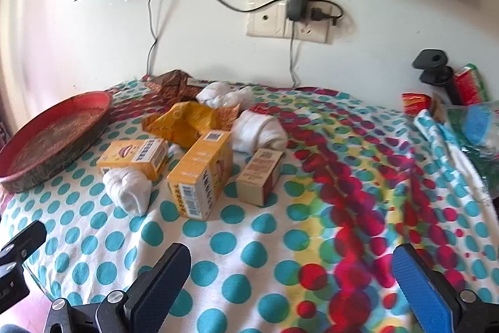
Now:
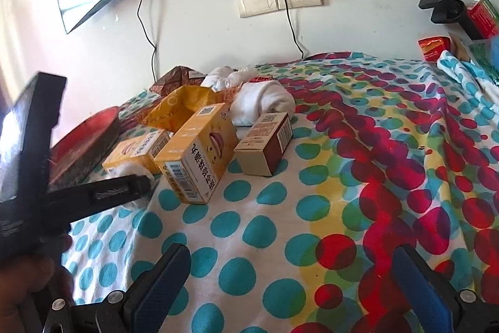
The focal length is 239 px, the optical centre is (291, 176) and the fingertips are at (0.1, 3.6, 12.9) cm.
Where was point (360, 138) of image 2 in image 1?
[338, 185]
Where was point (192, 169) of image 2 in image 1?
[200, 192]
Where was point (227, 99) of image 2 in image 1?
[224, 120]
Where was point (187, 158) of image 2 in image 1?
[199, 183]
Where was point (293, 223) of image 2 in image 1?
[281, 251]
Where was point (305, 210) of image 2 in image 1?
[290, 241]
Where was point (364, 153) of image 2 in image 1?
[340, 200]
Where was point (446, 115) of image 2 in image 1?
[412, 175]
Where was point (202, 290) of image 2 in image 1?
[205, 297]
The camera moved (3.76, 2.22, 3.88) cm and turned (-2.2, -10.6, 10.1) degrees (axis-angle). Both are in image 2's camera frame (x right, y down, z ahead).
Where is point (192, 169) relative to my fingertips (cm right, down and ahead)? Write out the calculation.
In image 1: (200, 192)
Lens distortion: small
Corrected for the turn = (200, 192) rotated by (2.2, 10.6, -10.1) degrees = (251, 193)
Shift in x = 251 - 192 = 59 px
Pixels from centre = 251 - 291 = -40 px
Depth = (focal length · move right - pixels from centre · move ahead) / shift = (239 · 3.76 - (-40) · 3.88) / 59 = (898.64 - (-155.2)) / 59 = 1053.84 / 59 = 17.9 cm
Right of the camera ≈ -7.8 cm
Down from the camera ≈ -0.5 cm
From the fingertips = (right, down, depth) - fingertips = (-7.8, -0.5, 17.9) - (0.1, 3.6, 12.9) = (-7.9, -4.1, 5.0) cm
Between the fingers? no
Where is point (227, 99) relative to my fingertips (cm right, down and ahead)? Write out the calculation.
In image 1: (224, 120)
Lens distortion: small
Corrected for the turn = (224, 120) rotated by (2.2, 10.6, -10.1) degrees = (260, 121)
Shift in x = 260 - 227 = 33 px
Pixels from centre = 260 - 291 = -31 px
Depth = (focal length · move right - pixels from centre · move ahead) / shift = (239 · 3.76 - (-31) · 3.88) / 33 = (898.64 - (-120.28)) / 33 = 1018.92 / 33 = 30.9 cm
Right of the camera ≈ -8.7 cm
Down from the camera ≈ -10.5 cm
From the fingertips = (right, down, depth) - fingertips = (-8.7, -10.5, 30.9) - (0.1, 3.6, 12.9) = (-8.8, -14.1, 18.0) cm
Between the fingers? no
